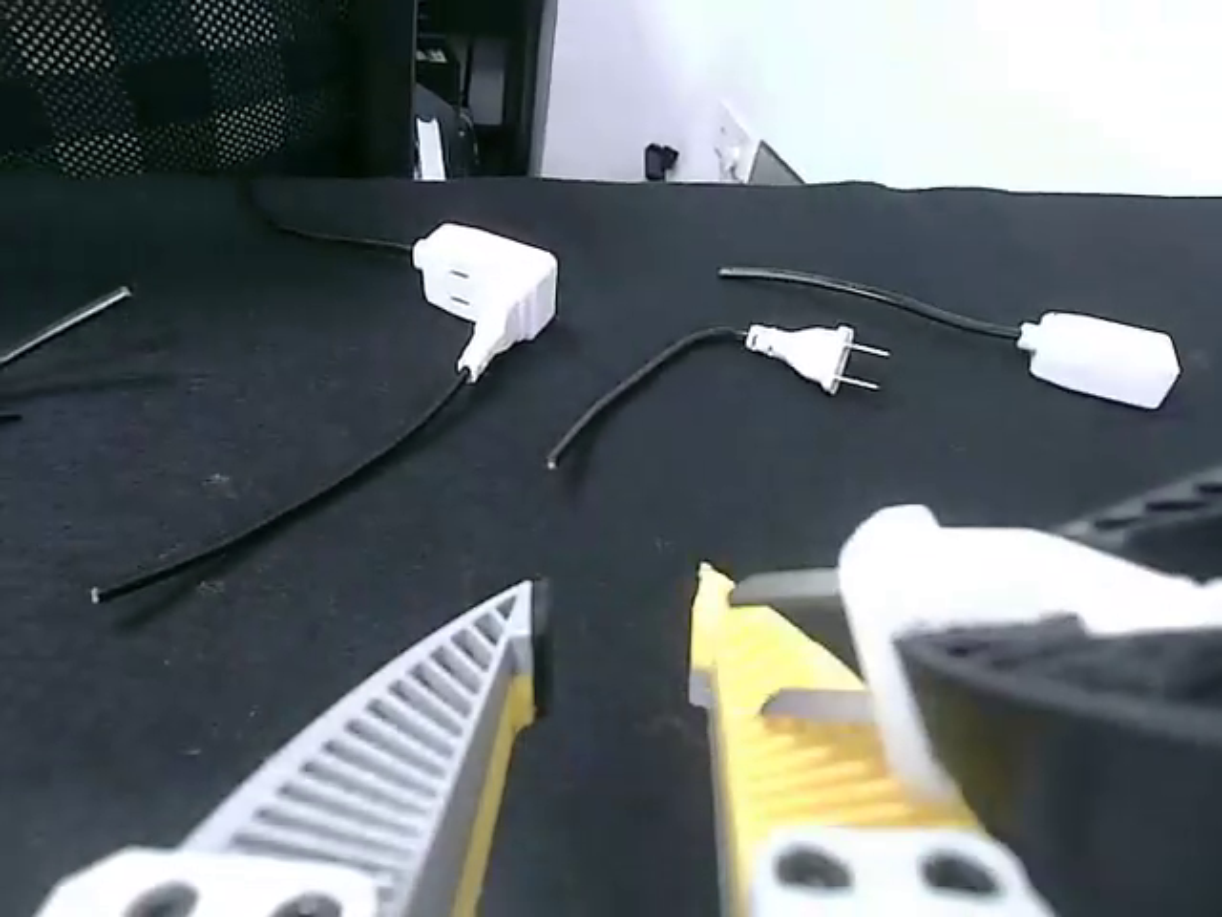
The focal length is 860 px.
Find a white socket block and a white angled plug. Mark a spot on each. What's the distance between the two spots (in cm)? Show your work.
White socket block: pixel (1102, 356), depth ≈ 33.3 cm
White angled plug: pixel (487, 277), depth ≈ 30.7 cm
Difference across the image ≈ 23.4 cm
Depth difference = 33.3 − 30.7 = 2.6 cm
Distance = √(difference across the image² + depth difference²) = √(23.4² + 2.6²) = 23.5 cm
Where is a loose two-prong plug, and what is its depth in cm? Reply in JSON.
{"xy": [812, 352], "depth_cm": 32.0}
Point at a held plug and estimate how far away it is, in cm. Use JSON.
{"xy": [955, 575], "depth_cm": 7.2}
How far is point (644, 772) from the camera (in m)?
0.201
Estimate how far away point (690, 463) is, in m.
0.282
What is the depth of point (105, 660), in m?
0.203
